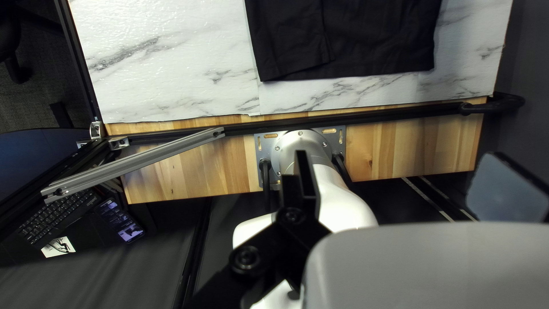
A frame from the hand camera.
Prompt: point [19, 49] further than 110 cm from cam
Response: Yes

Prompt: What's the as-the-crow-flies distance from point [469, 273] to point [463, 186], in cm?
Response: Looks like 92.4 cm.

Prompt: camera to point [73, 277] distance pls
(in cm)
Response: Roughly 91.9 cm.

